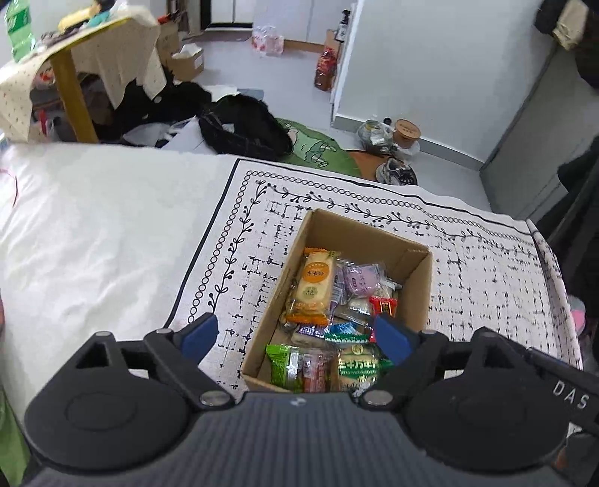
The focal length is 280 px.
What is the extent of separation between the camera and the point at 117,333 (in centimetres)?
29.3

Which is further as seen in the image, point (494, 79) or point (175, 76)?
point (175, 76)

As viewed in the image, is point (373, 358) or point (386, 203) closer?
point (373, 358)

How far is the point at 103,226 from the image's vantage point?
0.381m

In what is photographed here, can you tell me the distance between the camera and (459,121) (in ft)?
3.822

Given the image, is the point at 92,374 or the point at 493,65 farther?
the point at 493,65

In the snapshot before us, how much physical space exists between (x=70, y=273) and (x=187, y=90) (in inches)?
48.71

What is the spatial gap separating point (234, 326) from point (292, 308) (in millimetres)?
84

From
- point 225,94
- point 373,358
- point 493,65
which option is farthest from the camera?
point 225,94

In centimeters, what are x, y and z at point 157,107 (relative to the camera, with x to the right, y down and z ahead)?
(-68.3, -69.3, 110.1)

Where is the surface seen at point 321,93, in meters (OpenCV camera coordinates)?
(0.155, -0.978, 1.543)

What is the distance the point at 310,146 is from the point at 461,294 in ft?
3.398

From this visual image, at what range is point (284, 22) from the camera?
1772 millimetres

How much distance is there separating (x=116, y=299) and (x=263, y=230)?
0.778 feet

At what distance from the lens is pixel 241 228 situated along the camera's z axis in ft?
1.334

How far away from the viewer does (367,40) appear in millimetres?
948

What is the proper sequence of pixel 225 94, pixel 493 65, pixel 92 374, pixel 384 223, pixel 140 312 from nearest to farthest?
pixel 92 374, pixel 140 312, pixel 384 223, pixel 493 65, pixel 225 94

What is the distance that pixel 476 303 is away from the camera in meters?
0.375

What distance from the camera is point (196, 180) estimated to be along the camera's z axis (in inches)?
17.73

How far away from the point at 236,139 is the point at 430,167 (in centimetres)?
100.4

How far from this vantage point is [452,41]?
82.4 cm

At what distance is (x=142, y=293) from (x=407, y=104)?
138.4 cm

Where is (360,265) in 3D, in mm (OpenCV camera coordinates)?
(80, 19, 342)
